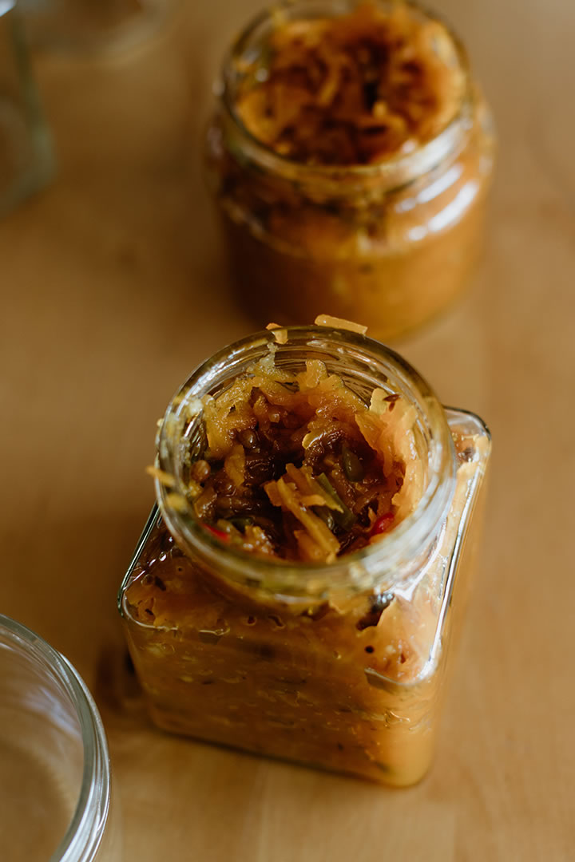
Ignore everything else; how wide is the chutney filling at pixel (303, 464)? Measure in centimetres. ~4.9 cm
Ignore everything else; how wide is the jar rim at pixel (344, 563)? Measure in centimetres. ~5.9 cm
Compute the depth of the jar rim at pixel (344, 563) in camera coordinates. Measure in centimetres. ~30.4 cm
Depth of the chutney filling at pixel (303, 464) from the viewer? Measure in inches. ~13.0 in
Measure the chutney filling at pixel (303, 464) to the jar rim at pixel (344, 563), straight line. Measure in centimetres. ~3.4 cm
